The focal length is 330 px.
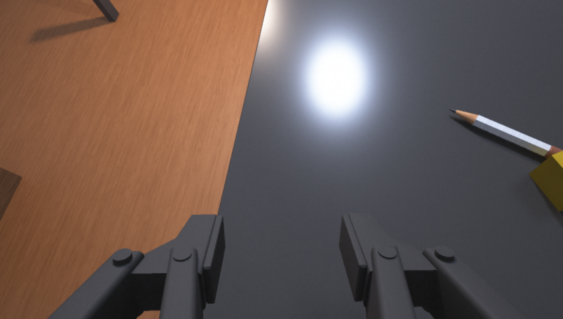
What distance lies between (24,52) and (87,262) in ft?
3.834

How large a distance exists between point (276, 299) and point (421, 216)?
0.446 ft

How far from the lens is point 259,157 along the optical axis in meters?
0.322

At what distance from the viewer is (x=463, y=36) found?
341mm

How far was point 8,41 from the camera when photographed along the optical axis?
1641 millimetres

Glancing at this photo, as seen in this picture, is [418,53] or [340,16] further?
[340,16]

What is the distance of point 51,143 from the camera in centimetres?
129.4

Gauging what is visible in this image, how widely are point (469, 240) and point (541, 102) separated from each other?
0.148 m

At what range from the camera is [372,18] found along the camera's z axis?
374 mm

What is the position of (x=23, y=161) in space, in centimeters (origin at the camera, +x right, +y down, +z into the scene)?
(-100.2, 0.9, 127.8)

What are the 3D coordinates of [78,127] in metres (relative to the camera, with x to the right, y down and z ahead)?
(-0.807, -0.128, 1.306)

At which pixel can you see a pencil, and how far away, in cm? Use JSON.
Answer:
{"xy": [508, 134], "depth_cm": 27.7}

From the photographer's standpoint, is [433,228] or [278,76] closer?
[433,228]

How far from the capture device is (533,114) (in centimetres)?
29.1

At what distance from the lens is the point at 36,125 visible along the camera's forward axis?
1.353 m

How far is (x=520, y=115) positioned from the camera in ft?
0.960

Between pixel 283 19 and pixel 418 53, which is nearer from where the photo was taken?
pixel 418 53

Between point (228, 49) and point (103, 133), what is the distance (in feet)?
1.941
